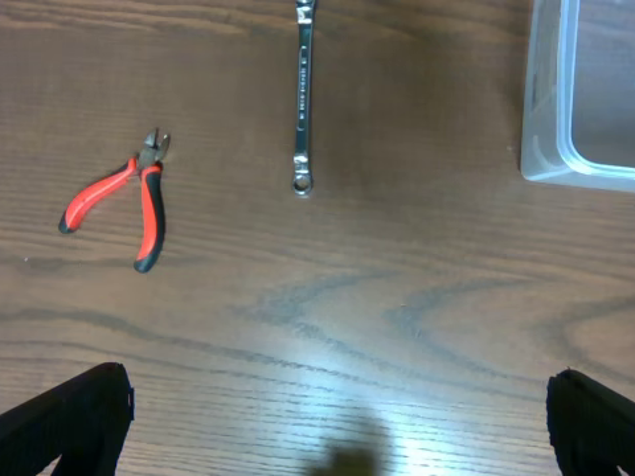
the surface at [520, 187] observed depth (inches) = 12
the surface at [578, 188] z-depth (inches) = 12
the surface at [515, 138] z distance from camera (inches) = 13
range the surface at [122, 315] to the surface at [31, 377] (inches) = 4
